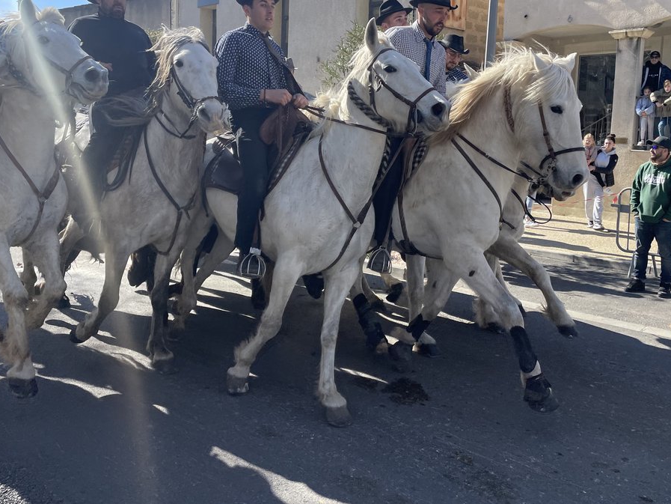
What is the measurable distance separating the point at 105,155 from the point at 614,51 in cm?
1434

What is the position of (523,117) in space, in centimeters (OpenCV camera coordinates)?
(123, -88, 474)

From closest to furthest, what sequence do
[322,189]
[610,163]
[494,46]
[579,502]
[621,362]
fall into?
[579,502] → [322,189] → [621,362] → [494,46] → [610,163]

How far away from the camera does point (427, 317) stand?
18.3ft

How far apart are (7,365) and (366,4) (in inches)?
628

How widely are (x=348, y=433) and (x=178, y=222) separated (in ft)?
6.53

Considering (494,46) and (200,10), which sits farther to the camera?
(200,10)

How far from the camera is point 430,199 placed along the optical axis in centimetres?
502

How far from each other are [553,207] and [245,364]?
12.7m

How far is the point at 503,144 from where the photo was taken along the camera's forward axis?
4.89 meters

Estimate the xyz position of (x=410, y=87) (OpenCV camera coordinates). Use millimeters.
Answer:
(432, -949, 4199)

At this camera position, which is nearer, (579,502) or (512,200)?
(579,502)

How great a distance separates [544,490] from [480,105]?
2.62m

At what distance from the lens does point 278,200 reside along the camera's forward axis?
4.64 meters

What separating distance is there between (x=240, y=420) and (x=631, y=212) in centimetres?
649

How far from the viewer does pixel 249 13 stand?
5.07 m

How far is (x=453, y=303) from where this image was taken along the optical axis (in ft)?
24.9

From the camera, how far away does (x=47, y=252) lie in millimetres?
4847

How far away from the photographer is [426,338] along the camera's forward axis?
228 inches

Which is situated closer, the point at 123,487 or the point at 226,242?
the point at 123,487

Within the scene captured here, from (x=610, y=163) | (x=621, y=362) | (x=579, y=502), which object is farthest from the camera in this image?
(x=610, y=163)

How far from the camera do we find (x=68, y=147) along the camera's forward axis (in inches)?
218

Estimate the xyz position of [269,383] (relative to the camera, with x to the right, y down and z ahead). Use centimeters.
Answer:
(-45, 91, 507)
